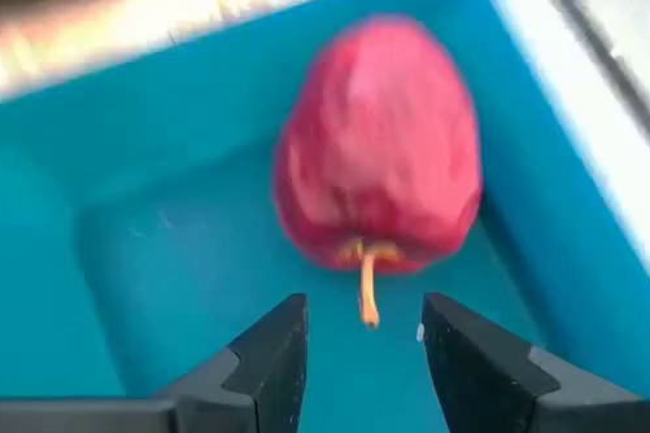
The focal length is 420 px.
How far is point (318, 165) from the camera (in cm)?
13.5
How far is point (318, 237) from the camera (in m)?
0.140
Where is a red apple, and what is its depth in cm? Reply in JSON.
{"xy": [380, 143], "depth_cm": 13.3}
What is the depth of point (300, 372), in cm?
8.8
